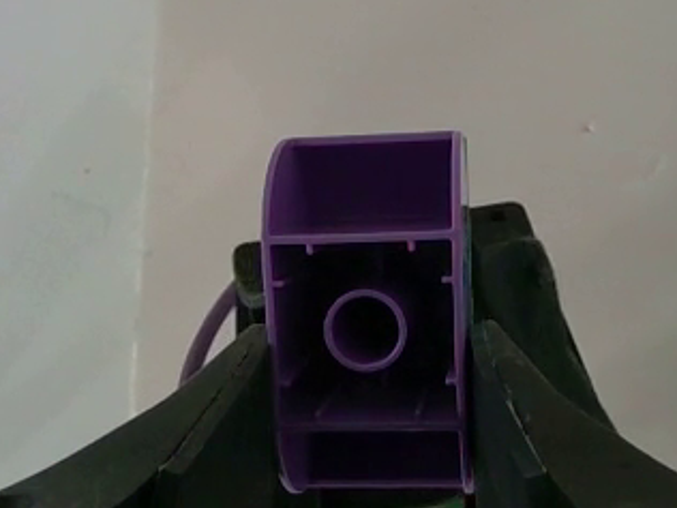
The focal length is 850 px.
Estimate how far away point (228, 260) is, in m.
0.745
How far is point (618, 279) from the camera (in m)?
0.729
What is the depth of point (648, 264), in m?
0.725
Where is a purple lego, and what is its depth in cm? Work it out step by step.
Position in the image: (367, 275)
Edges: (362, 139), (370, 488)
Span in the image = √((370 - 362)² + (488 - 139)²) = 349 px
True span ≈ 5.9 cm
Depth = focal length · true span / span in the image = 850 · 5.9 / 349 = 14.4 cm
